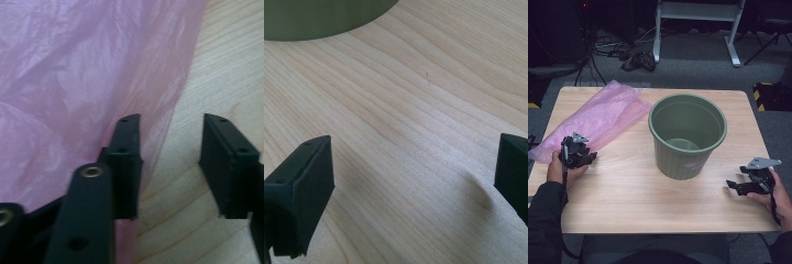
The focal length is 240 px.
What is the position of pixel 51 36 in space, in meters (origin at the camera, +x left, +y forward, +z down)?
(0.043, 0.132, -0.051)

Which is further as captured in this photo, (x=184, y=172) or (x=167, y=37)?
(x=167, y=37)

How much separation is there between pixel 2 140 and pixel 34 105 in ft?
0.064

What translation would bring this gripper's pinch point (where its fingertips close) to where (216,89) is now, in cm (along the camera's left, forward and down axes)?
(-2.5, 1.1, -3.0)

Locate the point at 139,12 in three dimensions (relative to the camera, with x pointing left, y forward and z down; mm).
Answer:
(-4, 137, -69)

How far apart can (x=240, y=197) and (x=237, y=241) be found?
0.033 meters

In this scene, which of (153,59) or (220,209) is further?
(153,59)

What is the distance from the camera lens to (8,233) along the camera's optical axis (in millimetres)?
56

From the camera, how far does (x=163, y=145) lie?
0.376 feet

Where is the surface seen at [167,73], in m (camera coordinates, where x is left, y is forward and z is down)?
(-0.018, 0.121, -0.030)

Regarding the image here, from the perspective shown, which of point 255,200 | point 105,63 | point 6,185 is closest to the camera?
point 255,200

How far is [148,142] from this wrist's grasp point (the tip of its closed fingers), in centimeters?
1.2

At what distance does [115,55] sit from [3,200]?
8.1cm

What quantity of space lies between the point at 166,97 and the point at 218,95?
0.029 meters

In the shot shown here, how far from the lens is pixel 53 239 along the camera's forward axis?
0.169ft

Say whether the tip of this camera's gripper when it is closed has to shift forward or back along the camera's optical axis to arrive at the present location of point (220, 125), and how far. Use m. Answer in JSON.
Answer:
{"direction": "back", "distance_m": 0.028}

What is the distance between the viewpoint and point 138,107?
10.5 cm

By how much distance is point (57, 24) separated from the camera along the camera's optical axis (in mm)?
136

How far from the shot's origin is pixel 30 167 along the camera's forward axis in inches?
3.91

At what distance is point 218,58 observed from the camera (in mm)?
131

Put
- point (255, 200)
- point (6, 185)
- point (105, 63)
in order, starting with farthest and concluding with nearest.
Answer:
point (105, 63) → point (6, 185) → point (255, 200)

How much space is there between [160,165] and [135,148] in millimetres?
42

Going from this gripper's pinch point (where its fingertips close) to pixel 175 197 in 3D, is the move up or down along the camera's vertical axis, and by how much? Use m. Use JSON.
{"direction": "down", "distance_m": 0.021}

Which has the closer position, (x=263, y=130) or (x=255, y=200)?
(x=255, y=200)

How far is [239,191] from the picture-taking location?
7.3cm

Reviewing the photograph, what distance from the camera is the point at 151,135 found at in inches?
4.46
